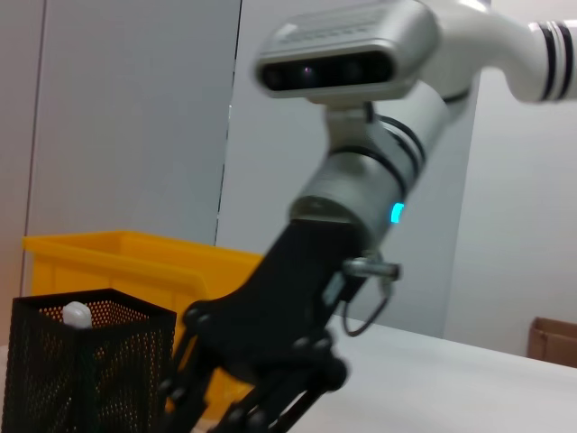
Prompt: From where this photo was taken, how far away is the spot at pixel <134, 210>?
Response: roughly 72.9 centimeters

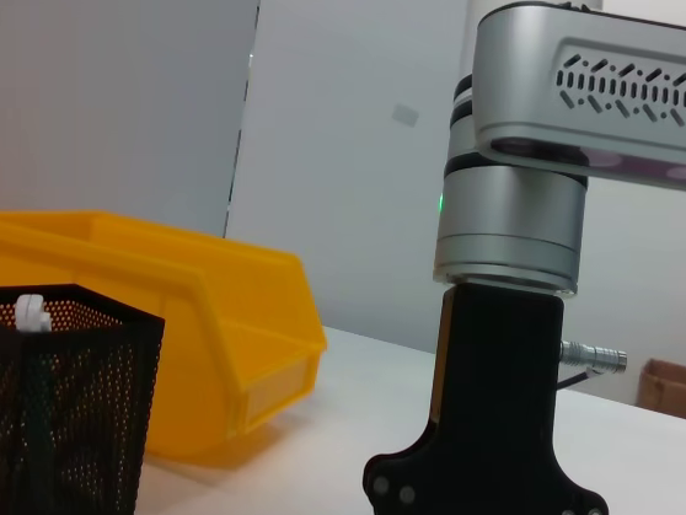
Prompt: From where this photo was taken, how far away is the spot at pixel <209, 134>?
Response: roughly 86.2 centimeters

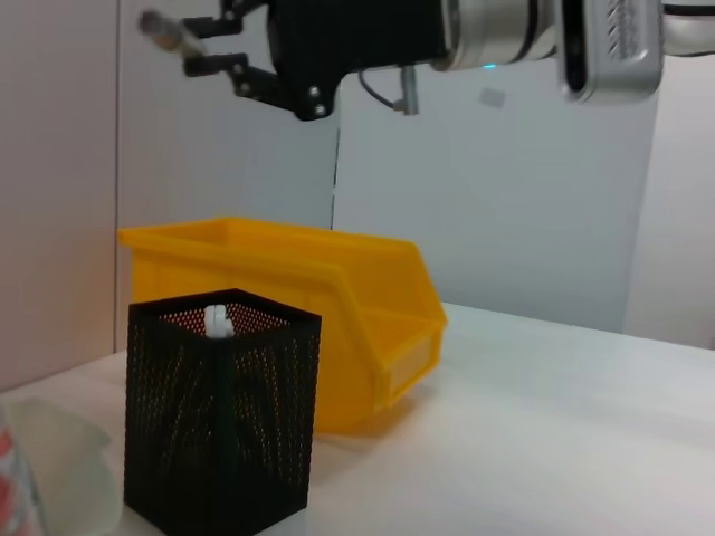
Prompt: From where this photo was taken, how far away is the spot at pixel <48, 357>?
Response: roughly 53.6 centimeters

